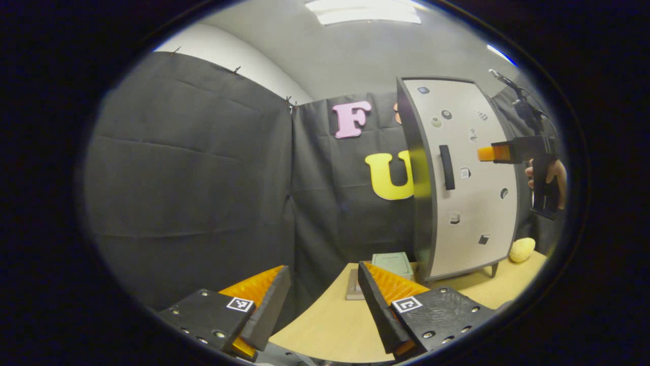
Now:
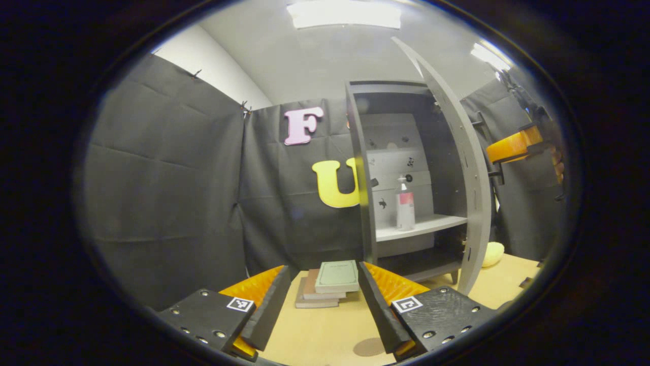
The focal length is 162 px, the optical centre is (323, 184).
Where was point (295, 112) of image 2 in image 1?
[343, 106]
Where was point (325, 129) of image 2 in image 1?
[374, 123]
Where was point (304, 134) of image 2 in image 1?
[355, 127]
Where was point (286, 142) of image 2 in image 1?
[337, 135]
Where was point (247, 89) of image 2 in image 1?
[287, 85]
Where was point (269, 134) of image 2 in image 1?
[319, 128]
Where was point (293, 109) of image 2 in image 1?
[340, 103]
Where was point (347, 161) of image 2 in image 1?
[399, 154]
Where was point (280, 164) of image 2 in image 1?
[332, 157]
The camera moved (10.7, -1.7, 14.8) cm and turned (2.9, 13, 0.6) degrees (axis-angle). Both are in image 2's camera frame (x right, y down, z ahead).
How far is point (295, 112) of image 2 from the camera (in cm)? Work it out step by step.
In image 1: (343, 106)
Lens distortion: too large to triangulate
Depth ~ 112.7 cm
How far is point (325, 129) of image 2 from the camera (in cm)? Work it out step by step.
In image 1: (374, 123)
Lens distortion: too large to triangulate
Depth ~ 108.2 cm
